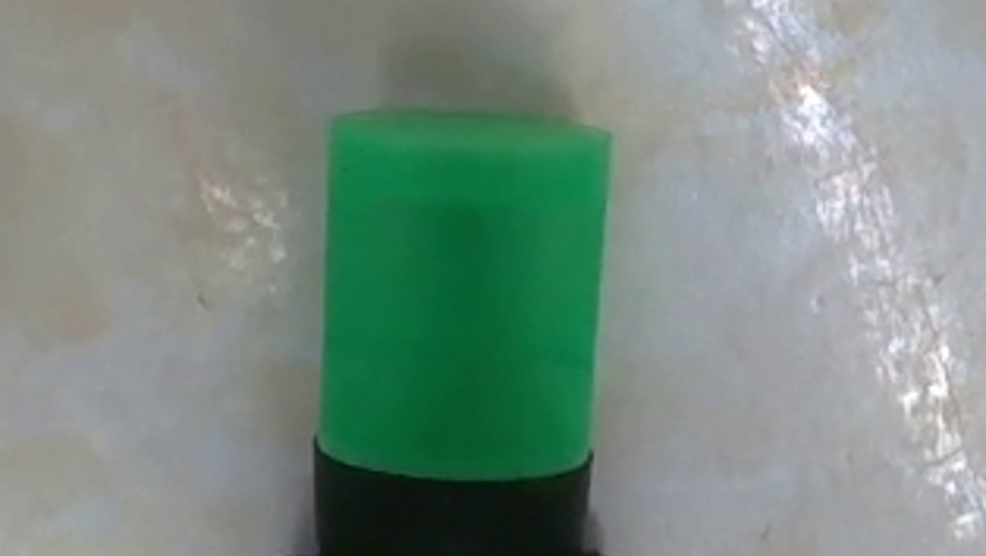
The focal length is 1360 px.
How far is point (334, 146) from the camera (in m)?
0.124
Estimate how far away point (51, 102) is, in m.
0.134
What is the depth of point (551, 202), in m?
0.122
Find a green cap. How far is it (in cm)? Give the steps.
Position in the image: (460, 422)
Opposite edges: (455, 482), (471, 115)
Span in pixels = sqrt((471 - 455)^2 + (482 - 115)^2) = 367 px
Real span ≈ 3.4 cm
Distance from the camera = focal length * real span / span in pixels = 1360 * 3.4 / 367 = 12.6 cm
